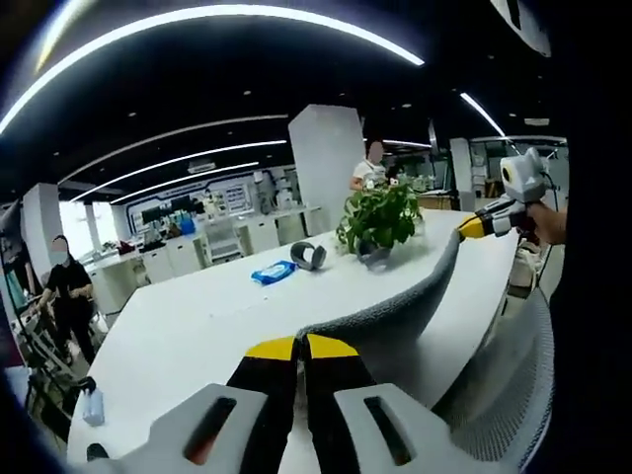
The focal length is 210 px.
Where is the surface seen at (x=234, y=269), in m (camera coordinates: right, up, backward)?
(-0.386, -0.151, -1.042)

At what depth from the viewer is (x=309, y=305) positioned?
607mm

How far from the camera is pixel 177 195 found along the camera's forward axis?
194.93 inches

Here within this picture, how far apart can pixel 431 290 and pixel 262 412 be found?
0.199 m

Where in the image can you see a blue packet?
[272, 272]

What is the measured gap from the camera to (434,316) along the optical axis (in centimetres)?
42.3

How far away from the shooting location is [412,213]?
81.0cm

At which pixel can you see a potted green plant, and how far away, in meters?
[379, 219], 0.794 meters

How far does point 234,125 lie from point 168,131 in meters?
1.482

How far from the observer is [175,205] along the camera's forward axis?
4.892 meters

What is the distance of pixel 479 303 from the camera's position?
0.399m

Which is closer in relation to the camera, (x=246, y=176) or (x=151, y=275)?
(x=151, y=275)

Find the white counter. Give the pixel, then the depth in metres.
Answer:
[197, 326], 0.549 metres

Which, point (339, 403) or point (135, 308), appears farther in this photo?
point (135, 308)

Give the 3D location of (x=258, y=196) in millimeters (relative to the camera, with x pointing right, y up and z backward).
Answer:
(-908, 802, -3664)

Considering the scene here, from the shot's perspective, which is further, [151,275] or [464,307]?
[151,275]

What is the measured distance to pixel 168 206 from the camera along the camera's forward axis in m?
4.806

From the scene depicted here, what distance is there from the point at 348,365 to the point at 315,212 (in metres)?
3.905

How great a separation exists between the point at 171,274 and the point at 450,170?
355.2 cm

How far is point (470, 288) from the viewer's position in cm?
47.2
